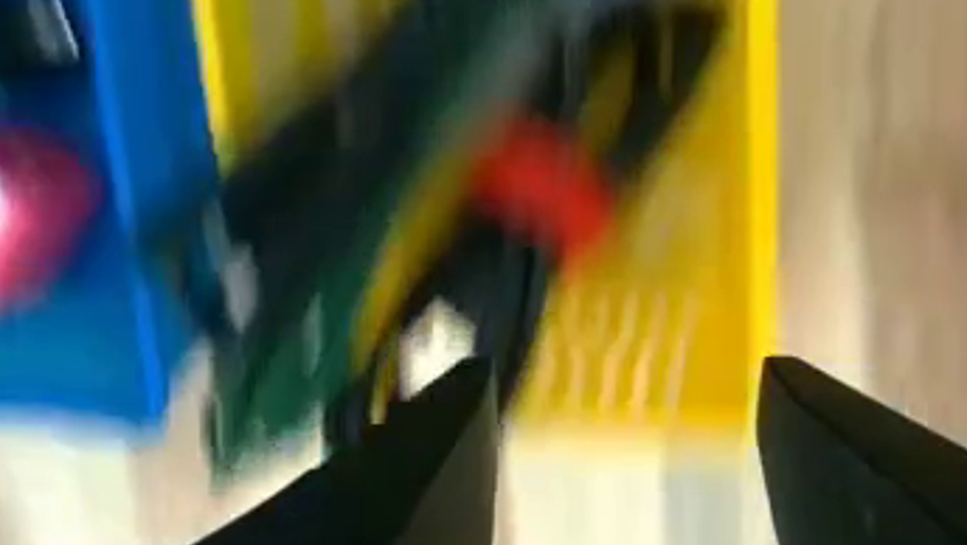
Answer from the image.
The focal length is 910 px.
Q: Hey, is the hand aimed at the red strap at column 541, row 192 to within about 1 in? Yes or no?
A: yes
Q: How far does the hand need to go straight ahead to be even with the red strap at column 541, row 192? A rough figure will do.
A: The red strap at column 541, row 192: 7 cm.
